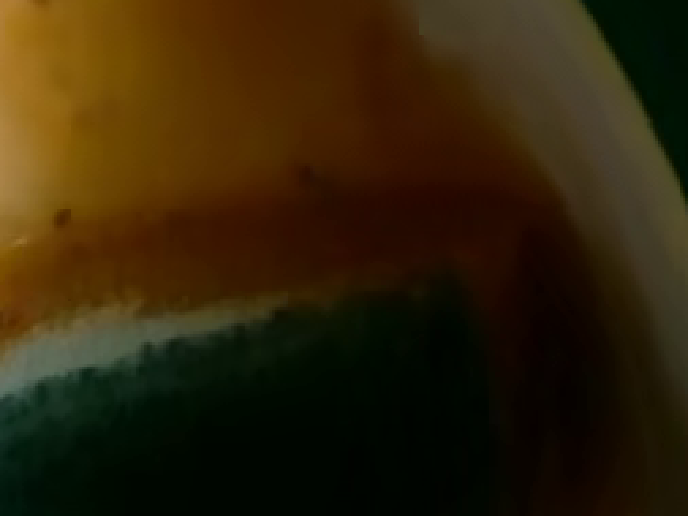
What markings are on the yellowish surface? a few small dark specks
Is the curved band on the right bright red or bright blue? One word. Greyish
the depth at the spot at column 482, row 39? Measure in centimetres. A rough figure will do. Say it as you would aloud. seven centimetres
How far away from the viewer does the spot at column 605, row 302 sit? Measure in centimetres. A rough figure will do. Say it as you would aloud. eight centimetres
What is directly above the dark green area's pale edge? an orange-brown band
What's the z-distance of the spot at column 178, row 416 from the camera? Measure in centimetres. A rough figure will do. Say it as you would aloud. seven centimetres
